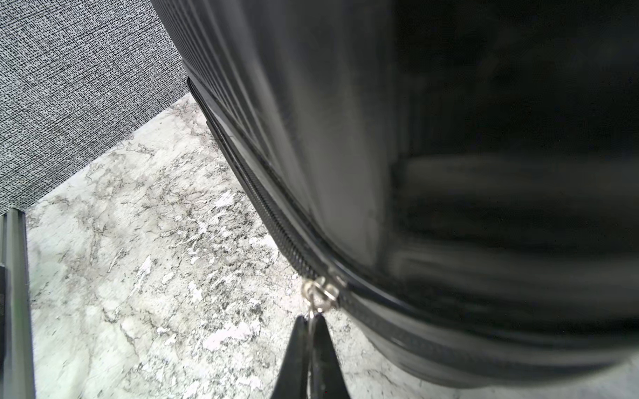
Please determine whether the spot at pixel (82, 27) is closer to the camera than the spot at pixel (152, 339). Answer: no
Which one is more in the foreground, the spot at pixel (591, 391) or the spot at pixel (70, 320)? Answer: the spot at pixel (591, 391)
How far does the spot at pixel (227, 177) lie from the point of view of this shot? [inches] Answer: 13.4 in
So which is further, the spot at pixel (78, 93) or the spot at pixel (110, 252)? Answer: the spot at pixel (78, 93)
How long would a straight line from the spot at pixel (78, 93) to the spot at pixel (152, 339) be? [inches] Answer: 21.8 in
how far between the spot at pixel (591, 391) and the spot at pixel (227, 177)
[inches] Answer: 14.6 in
